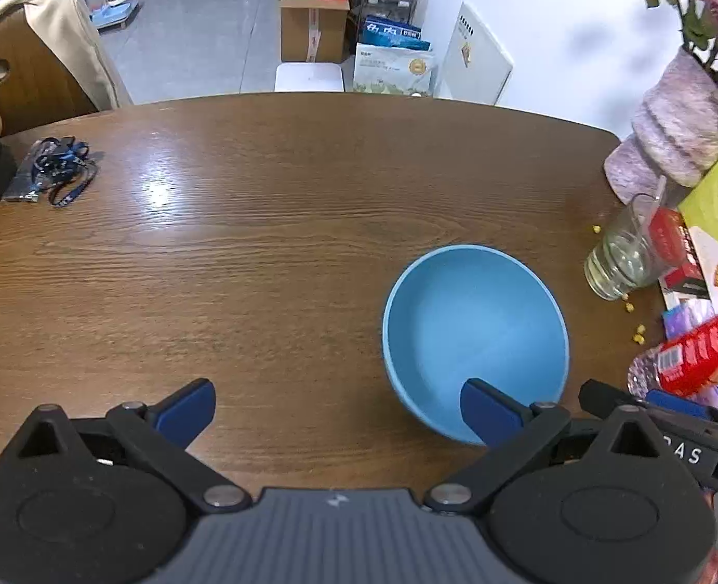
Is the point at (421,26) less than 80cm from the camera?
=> No.
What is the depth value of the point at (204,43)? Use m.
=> 1.691m.
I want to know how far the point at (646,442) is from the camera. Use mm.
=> 74mm.
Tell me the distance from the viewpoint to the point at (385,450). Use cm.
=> 29.8cm.
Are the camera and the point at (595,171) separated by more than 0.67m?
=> No.
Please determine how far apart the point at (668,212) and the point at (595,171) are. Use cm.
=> 17.5cm.
